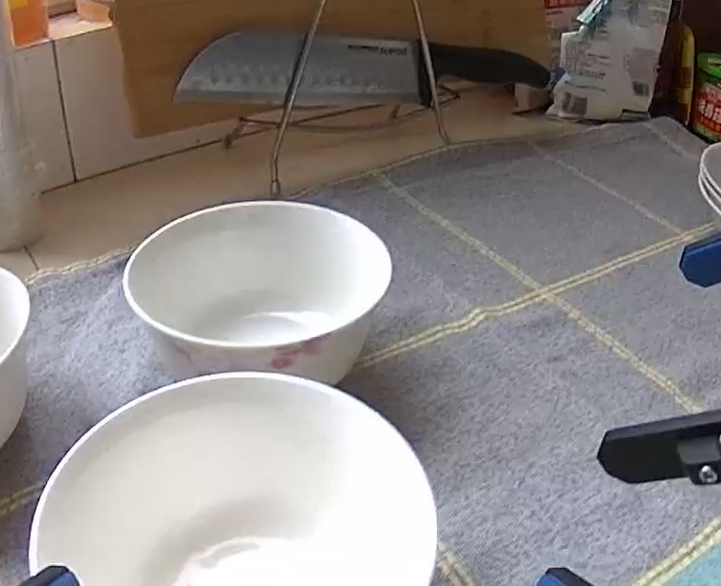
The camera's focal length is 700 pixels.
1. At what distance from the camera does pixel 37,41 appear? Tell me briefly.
Pixel 37,41 lies at roughly 41.5 centimetres from the camera.
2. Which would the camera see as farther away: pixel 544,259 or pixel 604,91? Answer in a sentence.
Between pixel 544,259 and pixel 604,91, the more distant from the lens is pixel 604,91.
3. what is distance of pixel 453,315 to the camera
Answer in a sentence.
As far as I can tell, pixel 453,315 is 34.6 centimetres from the camera.
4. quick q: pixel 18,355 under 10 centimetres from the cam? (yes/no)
no
